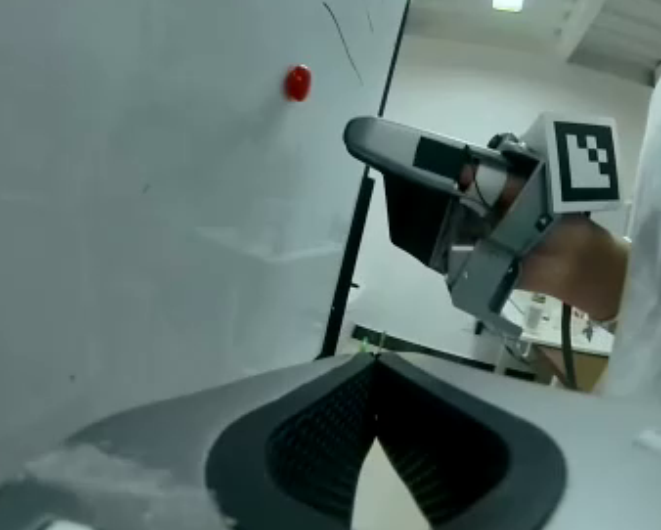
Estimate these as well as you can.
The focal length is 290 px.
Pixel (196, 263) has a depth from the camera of 0.178 meters.
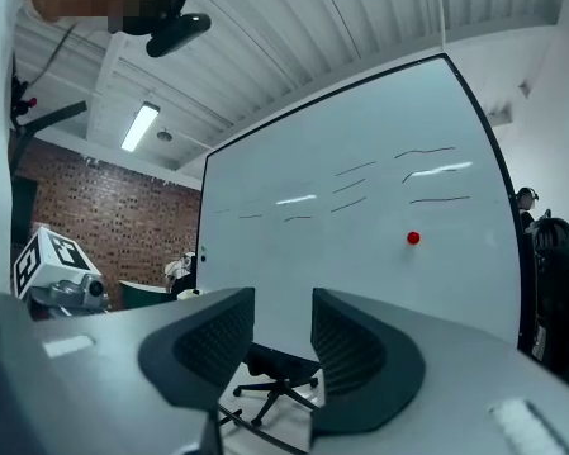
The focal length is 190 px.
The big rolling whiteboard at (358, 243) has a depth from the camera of 0.508 meters.
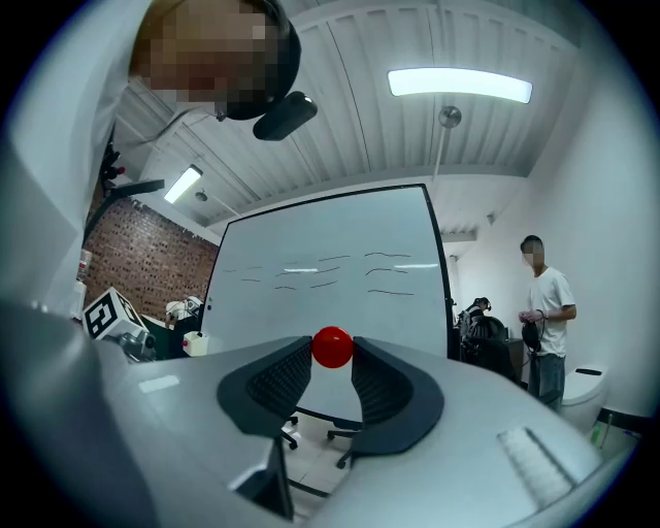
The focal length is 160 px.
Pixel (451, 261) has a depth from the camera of 3.621 meters.
